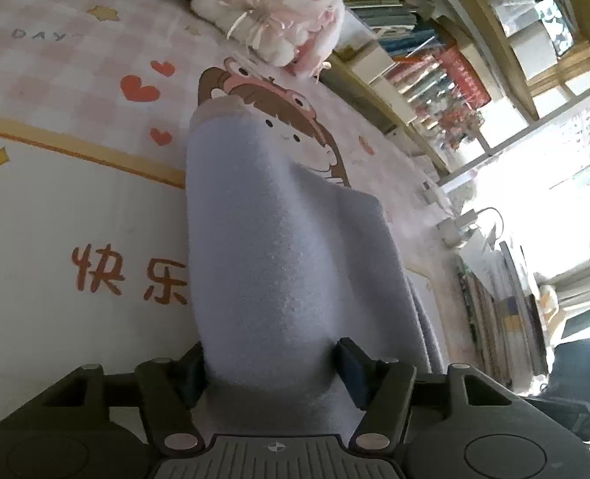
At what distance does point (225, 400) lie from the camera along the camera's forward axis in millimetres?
110

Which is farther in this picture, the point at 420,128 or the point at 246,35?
the point at 420,128

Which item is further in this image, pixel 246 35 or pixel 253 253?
pixel 246 35

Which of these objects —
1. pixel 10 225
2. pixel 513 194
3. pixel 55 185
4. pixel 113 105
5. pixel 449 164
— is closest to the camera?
pixel 10 225

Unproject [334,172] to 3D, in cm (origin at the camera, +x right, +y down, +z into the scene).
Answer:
(4.4, -7.5, 36.0)

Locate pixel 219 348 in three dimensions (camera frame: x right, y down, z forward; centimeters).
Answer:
(-2.9, 4.1, 11.8)

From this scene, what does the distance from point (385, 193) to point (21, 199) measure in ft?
1.379

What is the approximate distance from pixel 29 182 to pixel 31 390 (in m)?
0.103

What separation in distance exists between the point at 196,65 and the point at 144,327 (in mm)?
253

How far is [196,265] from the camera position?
13.7 cm

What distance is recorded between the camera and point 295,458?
54 millimetres

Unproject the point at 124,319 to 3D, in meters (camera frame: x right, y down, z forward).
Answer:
(-0.079, 0.037, 0.135)

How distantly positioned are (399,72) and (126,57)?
52.4 centimetres

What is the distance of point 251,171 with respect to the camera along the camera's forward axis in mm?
158

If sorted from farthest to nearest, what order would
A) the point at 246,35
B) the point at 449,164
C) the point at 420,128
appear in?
1. the point at 449,164
2. the point at 420,128
3. the point at 246,35

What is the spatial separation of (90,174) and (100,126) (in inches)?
1.61

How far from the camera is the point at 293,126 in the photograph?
34.4 centimetres

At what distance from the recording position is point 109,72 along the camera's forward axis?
0.642 ft

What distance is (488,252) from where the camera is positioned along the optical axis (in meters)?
0.512

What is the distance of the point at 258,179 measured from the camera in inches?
6.15

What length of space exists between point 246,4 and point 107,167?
0.956ft

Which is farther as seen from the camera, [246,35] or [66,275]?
[246,35]

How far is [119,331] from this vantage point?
13.0cm
